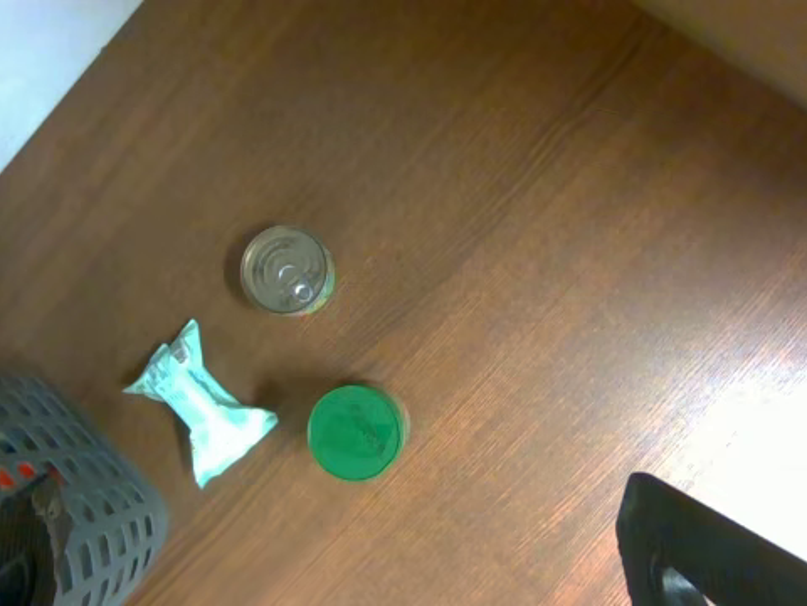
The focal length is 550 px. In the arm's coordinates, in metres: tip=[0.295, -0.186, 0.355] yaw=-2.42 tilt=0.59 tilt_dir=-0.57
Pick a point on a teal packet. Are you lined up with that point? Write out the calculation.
Teal packet: at (227, 426)
Where the gripper would land: (426, 405)
Error right in the image ≈ -0.159 m
Error up in the image ≈ -0.019 m
Image right, in the arm's axes = (cos(yaw), sin(yaw)) = (cos(-2.42), sin(-2.42)) = (-0.751, -0.661)
Image up, in the arm's axes = (-sin(yaw), cos(yaw)) = (0.661, -0.751)
Move = error right * image right + error up * image up = -0.159 * (-0.751, -0.661) + (-0.019) * (0.661, -0.751) = (0.107, 0.119) m
New position = tip + move = (0.295, -0.186) + (0.107, 0.119) = (0.402, -0.067) m
Distance to move = sqrt(0.107^2 + 0.119^2) = 0.160 m
Lined up (within 0.02 m)? 0.160 >= 0.02, so no
